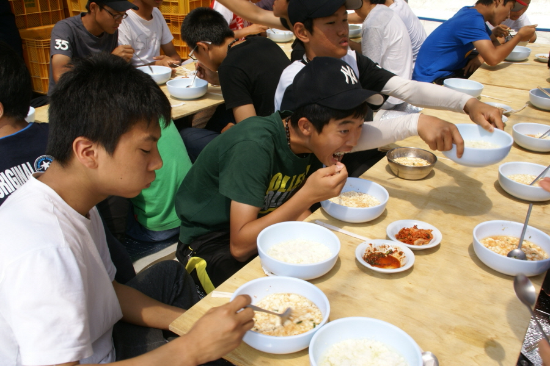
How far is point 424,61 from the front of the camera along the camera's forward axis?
4730mm

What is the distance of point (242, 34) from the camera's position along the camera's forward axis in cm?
527

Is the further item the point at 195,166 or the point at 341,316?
the point at 195,166

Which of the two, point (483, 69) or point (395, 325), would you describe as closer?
point (395, 325)

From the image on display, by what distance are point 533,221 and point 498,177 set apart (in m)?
0.34

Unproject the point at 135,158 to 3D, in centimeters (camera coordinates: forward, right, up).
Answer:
(127, -45, 8)

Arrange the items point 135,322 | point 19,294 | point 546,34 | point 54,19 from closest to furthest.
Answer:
point 19,294
point 135,322
point 54,19
point 546,34

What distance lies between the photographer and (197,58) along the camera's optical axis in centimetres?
366

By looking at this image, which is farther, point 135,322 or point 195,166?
point 195,166

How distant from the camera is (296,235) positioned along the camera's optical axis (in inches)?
63.9

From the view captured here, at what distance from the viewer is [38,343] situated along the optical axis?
102 centimetres

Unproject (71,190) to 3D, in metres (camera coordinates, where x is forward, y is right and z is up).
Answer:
(1.26, -0.65, -0.02)

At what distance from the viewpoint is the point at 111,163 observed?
1.25 metres

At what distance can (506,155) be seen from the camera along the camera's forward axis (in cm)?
185

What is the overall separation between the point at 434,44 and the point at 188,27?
286 cm

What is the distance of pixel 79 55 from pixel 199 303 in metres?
3.45

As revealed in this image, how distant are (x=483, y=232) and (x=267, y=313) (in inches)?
38.6

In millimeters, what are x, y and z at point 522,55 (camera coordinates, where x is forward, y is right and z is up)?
(4699, 2937, 1514)

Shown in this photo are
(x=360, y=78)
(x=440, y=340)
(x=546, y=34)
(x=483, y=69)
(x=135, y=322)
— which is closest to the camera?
(x=440, y=340)

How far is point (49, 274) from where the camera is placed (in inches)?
41.1

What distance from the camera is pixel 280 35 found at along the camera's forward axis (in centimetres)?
569

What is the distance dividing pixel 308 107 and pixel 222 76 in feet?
4.82

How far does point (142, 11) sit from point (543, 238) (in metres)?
4.54
